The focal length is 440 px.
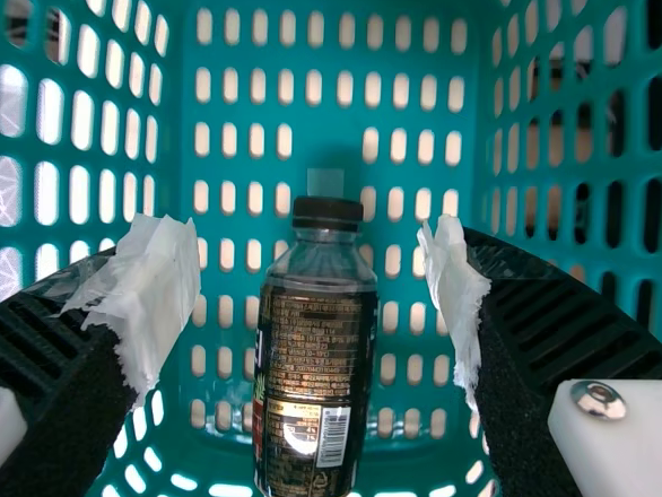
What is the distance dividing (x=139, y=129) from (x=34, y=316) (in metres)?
0.172

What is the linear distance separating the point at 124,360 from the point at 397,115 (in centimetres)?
22.3

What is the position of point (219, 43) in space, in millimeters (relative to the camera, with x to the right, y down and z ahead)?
(-69, -127, 268)

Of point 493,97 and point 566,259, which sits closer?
point 566,259

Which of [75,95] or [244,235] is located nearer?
[75,95]

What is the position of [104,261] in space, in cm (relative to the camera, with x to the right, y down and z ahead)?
(-5.4, 0.3, 10.6)

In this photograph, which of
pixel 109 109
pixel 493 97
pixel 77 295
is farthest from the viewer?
pixel 493 97

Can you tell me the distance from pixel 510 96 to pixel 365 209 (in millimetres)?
106

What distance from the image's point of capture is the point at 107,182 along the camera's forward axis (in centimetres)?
21.9

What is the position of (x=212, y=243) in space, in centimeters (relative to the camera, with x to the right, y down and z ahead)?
(-7.6, -0.4, 28.7)

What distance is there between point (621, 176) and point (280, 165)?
0.186 meters

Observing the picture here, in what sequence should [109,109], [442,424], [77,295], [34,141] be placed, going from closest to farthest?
[77,295] → [34,141] → [109,109] → [442,424]

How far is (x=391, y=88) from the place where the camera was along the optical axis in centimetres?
27.0

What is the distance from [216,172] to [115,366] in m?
0.202

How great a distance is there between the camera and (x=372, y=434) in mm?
301

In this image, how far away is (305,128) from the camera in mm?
275

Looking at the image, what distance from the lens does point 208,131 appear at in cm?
27.6

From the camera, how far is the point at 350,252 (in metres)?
0.232

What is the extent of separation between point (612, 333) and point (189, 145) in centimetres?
25.6

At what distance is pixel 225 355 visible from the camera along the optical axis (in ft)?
0.972

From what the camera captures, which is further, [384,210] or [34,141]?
[384,210]

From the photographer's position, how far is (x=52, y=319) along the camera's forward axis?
0.297 feet

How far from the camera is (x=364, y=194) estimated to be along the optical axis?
28.0 centimetres
